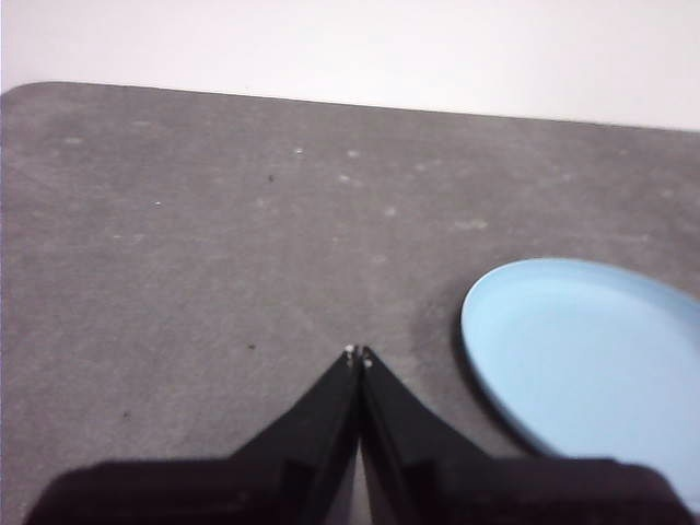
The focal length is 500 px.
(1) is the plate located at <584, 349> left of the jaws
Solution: Nope
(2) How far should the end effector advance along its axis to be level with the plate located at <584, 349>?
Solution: 17.6 cm
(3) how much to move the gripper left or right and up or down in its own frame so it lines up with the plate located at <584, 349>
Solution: Right 15.0 cm, down 9.8 cm
